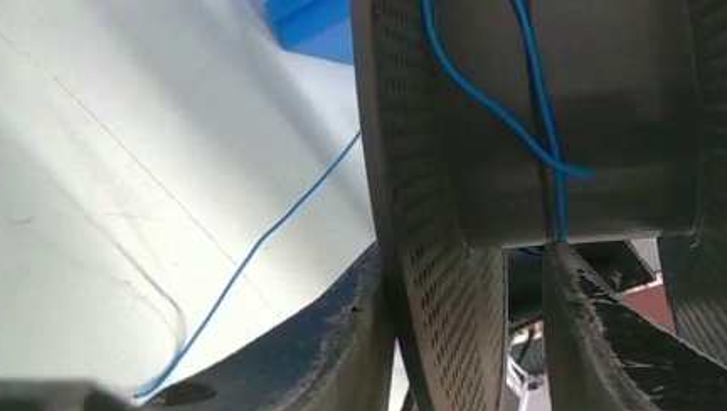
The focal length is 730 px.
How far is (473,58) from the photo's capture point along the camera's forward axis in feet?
0.549

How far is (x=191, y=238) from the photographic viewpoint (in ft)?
1.298

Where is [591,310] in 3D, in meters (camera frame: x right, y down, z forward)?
(0.033, 0.015, 0.100)

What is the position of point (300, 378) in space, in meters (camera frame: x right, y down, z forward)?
(-0.006, 0.019, 0.082)

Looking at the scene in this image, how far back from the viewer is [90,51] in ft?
1.260

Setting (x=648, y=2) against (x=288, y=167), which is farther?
(x=288, y=167)

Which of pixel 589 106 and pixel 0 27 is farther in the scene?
pixel 0 27

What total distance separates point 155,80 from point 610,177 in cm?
30.7

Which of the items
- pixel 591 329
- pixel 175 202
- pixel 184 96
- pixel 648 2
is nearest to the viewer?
pixel 591 329

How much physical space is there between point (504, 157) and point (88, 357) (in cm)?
23.5

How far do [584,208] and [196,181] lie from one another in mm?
282

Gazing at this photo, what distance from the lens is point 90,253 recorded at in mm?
350

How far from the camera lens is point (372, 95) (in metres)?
0.127

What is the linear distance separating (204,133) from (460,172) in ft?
0.932

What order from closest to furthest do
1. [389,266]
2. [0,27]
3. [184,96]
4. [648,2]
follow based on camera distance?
[389,266] < [648,2] < [0,27] < [184,96]

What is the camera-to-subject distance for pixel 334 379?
79 mm

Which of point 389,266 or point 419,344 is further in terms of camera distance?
point 389,266

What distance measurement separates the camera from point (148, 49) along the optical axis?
0.414m

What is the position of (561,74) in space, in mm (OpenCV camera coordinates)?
(46, -30, 161)

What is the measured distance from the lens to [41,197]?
1.117 feet

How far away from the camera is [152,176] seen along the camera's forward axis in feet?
1.276

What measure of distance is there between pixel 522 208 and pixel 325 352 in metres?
0.090
